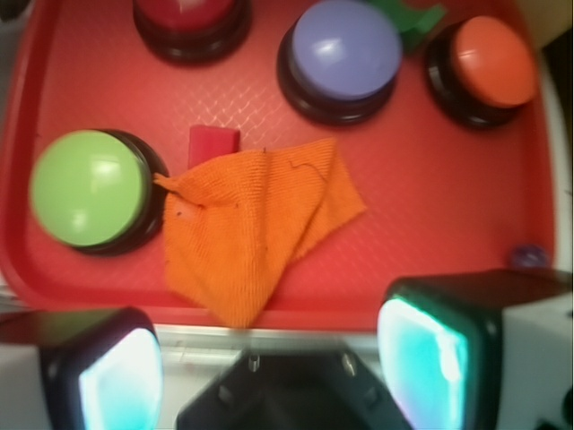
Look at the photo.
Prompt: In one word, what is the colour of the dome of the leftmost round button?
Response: Green

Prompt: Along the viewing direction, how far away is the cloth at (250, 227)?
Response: 19.6 cm

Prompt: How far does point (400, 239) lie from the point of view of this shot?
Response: 21.8 cm

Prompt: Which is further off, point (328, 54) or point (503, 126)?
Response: Point (503, 126)

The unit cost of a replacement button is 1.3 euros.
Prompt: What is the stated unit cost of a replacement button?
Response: 1.3 euros

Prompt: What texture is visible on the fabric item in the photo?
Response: Fine ribbed texture

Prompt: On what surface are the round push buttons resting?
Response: They are resting on a red tray with a raised rim.

